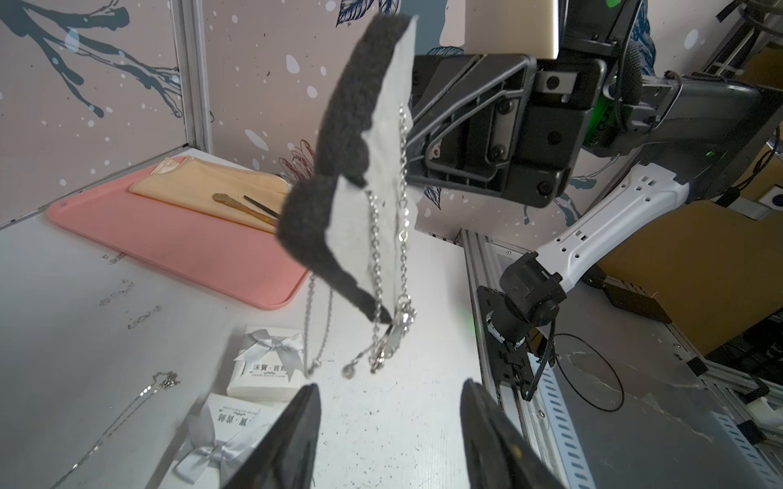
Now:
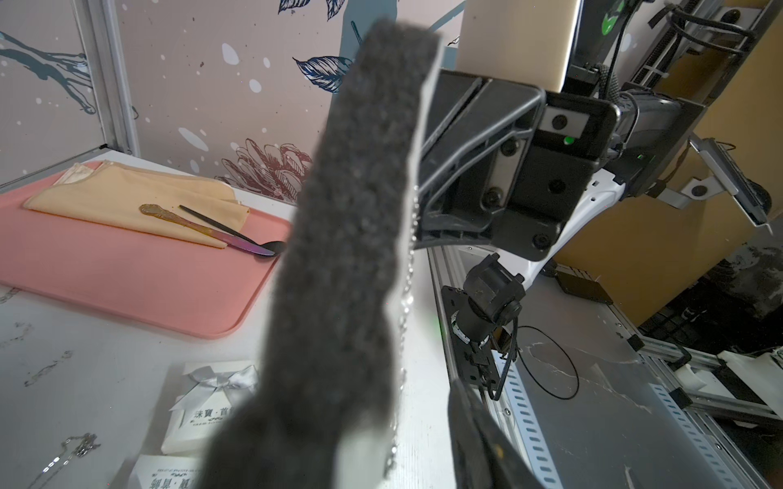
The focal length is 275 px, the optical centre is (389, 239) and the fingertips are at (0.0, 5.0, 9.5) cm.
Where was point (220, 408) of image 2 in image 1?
[273, 364]
